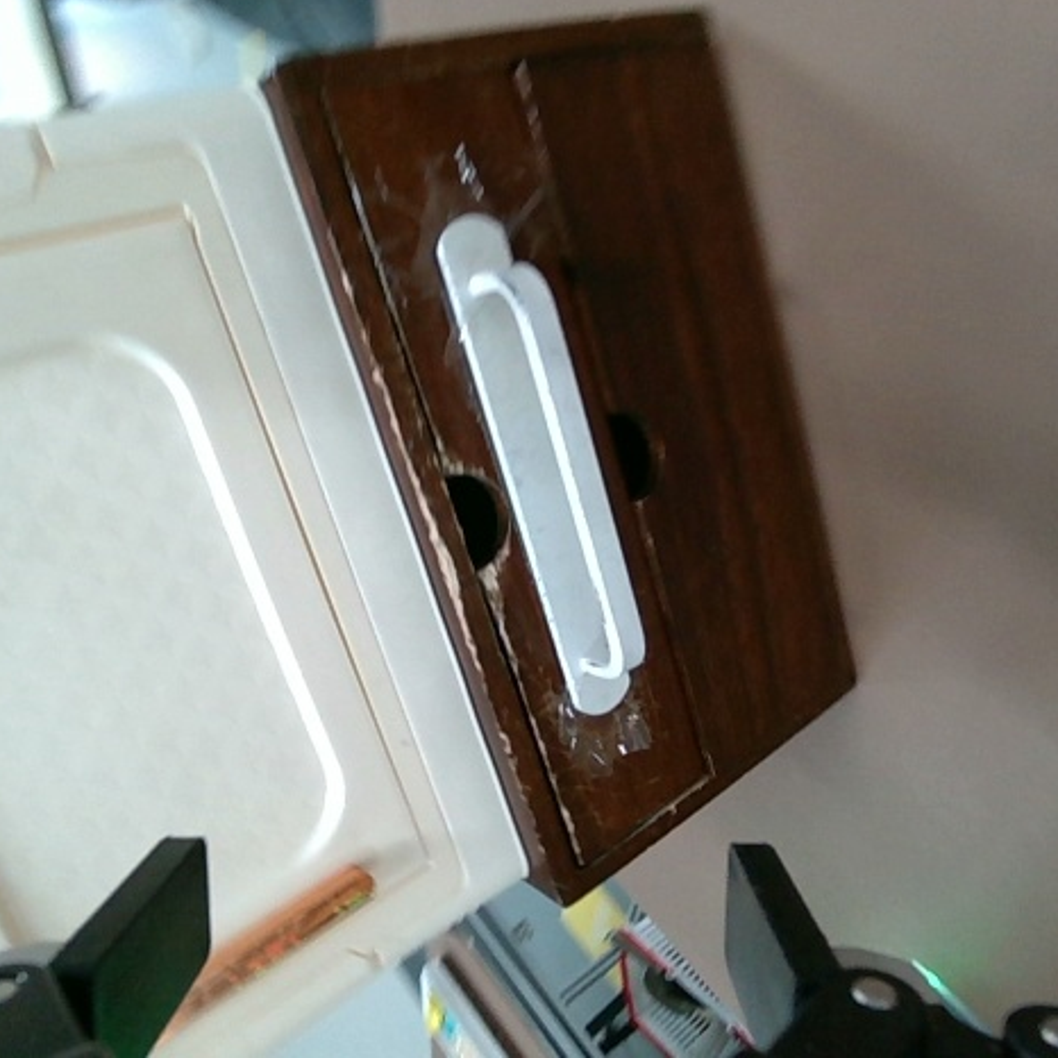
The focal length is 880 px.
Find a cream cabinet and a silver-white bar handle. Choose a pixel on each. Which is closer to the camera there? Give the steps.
Cream cabinet: at (42, 536), depth ≈ 28.2 cm
Silver-white bar handle: at (536, 468), depth ≈ 34.7 cm
Comparison: 28.2 < 34.7
Closer: cream cabinet
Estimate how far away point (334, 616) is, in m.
0.335
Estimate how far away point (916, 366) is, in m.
0.382
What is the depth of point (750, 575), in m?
0.427
